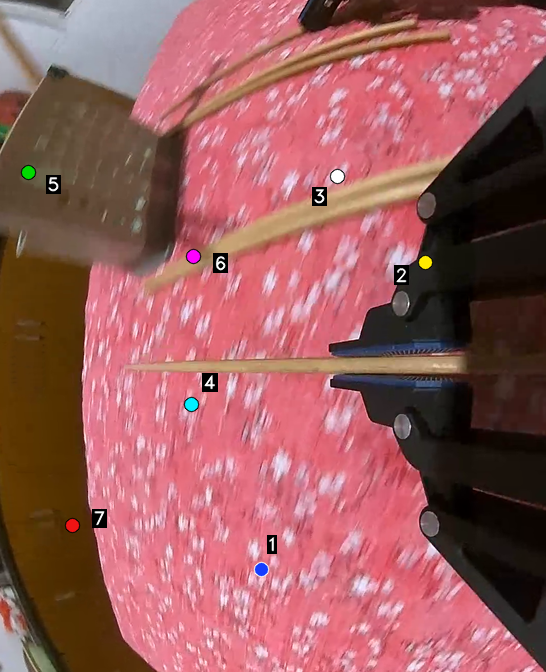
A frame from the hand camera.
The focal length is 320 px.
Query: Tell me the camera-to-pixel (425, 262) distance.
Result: 72 millimeters
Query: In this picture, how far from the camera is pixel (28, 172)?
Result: 126 millimeters
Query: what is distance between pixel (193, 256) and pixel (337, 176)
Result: 107 millimeters
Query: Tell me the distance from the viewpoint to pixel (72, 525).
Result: 949 millimeters
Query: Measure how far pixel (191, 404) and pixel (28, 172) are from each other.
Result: 181 millimeters
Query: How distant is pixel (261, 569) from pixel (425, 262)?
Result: 170 millimeters
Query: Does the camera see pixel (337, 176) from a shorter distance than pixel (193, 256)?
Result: yes
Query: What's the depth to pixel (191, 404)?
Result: 188 millimeters
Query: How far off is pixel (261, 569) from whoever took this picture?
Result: 142 millimeters
